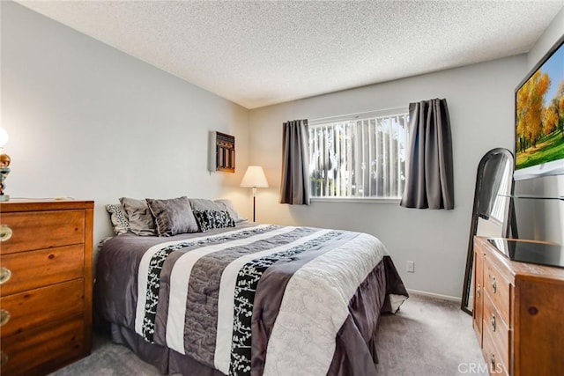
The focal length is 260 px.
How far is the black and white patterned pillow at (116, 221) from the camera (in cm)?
234.4
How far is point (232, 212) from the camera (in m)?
3.226
